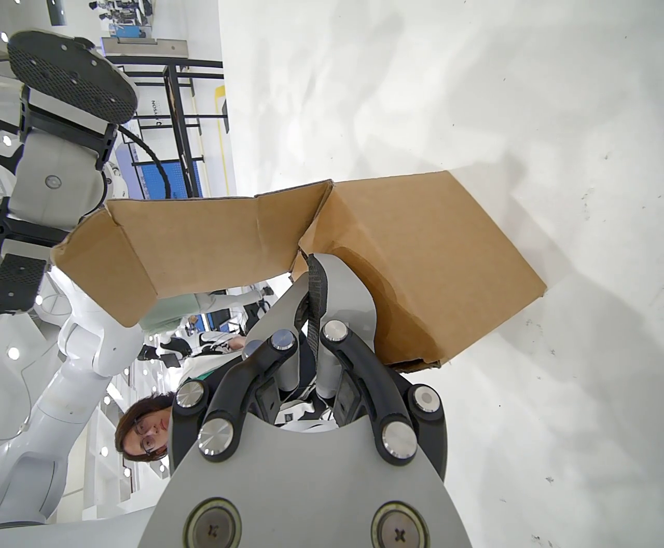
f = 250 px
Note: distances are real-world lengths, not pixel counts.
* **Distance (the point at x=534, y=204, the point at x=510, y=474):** 16.7 cm
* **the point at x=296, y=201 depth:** 12.8 cm
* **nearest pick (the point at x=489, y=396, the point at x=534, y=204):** the point at x=534, y=204
